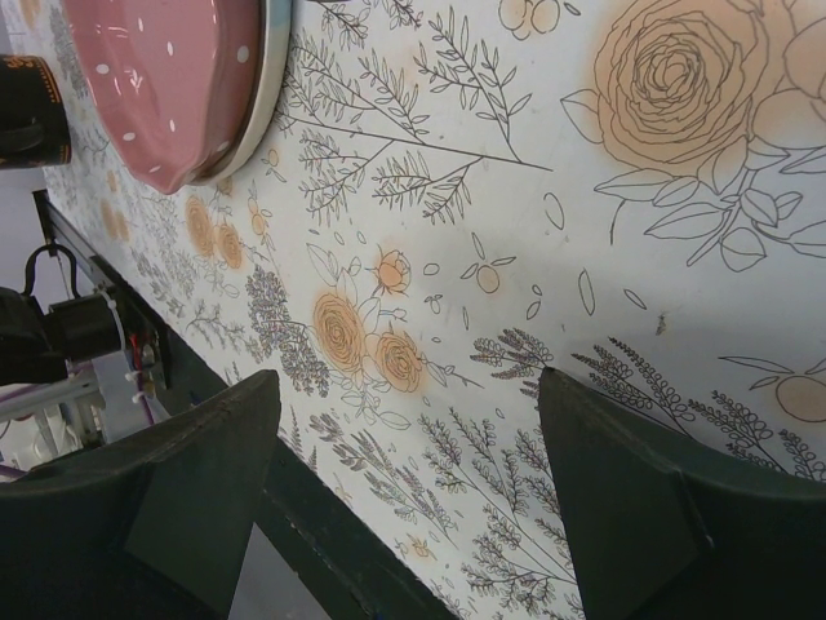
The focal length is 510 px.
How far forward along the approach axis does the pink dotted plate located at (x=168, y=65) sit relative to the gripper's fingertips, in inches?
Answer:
6.8
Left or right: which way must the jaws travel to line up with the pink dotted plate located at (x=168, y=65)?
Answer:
left
